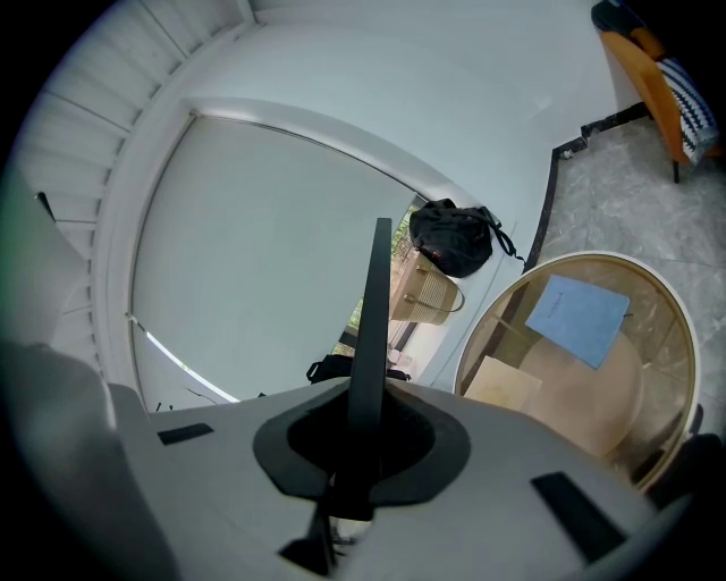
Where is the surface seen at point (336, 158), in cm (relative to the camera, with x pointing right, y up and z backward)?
(-17.1, 75.1, -82.5)

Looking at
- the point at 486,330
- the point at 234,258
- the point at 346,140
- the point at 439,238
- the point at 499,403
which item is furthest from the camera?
the point at 234,258

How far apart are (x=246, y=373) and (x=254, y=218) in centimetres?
98.0

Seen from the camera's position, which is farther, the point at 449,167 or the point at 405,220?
the point at 405,220

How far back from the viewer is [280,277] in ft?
2.927

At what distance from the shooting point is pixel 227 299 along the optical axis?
88.0 cm

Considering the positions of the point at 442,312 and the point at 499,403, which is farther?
the point at 442,312

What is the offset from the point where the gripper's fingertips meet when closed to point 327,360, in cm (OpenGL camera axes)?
(-20.9, -32.3, -79.3)

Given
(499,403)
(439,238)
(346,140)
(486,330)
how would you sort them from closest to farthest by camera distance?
(499,403)
(486,330)
(439,238)
(346,140)

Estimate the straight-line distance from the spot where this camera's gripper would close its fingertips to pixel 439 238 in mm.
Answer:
670

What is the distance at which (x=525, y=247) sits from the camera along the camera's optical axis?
29.65 inches

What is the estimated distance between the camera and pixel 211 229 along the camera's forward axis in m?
0.815

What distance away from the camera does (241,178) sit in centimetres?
79.1

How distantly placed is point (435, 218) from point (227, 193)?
1163mm

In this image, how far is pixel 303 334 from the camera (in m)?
0.943

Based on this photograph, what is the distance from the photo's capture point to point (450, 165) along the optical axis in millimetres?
653

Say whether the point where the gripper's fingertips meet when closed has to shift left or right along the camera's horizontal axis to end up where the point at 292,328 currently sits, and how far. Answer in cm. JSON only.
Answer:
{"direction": "left", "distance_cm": 41.9}

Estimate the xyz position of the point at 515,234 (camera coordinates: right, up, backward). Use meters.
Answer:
(0.796, 0.308, -0.733)

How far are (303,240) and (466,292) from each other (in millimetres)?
877

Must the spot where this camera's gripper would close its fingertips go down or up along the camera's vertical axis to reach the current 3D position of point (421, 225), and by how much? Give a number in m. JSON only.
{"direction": "up", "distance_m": 0.345}

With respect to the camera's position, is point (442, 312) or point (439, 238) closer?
point (439, 238)

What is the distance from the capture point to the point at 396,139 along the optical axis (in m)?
0.620

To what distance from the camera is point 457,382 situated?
496 mm

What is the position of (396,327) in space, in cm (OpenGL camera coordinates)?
(20.6, -24.7, -117.4)

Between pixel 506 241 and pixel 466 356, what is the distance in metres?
0.567

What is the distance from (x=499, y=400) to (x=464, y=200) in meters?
0.857

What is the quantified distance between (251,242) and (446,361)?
4.037 feet
